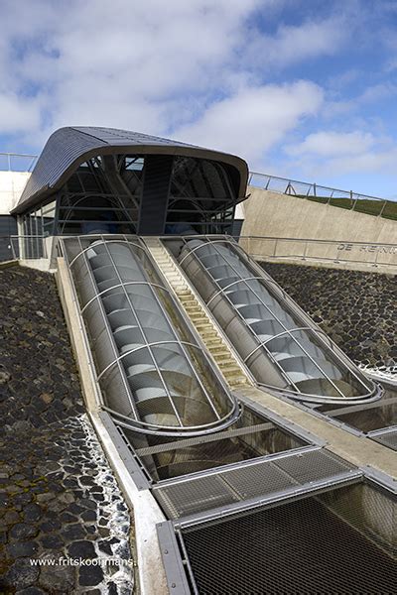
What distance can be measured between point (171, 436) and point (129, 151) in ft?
31.5

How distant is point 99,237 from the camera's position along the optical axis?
45.3 ft

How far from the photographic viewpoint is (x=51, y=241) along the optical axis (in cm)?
1470

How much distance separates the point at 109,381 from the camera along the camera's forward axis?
8.98 metres

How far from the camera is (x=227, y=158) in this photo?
16156 mm

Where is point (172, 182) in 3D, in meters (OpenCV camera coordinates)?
(-1.12, -4.87, 17.75)

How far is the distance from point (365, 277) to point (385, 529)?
11.3 metres

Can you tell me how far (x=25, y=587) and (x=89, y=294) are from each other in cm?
815

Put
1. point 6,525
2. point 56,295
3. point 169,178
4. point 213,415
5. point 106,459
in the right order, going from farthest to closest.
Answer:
point 169,178, point 56,295, point 213,415, point 106,459, point 6,525

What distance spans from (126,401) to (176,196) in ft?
38.3

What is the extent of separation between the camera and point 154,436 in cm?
766

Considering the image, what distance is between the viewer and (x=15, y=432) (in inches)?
284

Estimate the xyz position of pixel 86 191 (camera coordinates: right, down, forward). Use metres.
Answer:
(-4.61, -4.36, 17.23)

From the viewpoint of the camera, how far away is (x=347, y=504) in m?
5.69

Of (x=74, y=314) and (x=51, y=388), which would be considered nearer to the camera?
(x=51, y=388)

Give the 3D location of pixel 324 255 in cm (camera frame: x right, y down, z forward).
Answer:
(600, -202, 1997)

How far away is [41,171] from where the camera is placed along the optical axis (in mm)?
18266

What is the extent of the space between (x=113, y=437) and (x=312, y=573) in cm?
405

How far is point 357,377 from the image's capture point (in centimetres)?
1010

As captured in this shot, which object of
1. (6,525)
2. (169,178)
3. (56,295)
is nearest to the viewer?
(6,525)

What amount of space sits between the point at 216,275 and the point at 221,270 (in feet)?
0.85

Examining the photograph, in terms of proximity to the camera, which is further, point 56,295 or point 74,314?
point 56,295

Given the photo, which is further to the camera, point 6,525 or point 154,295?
point 154,295
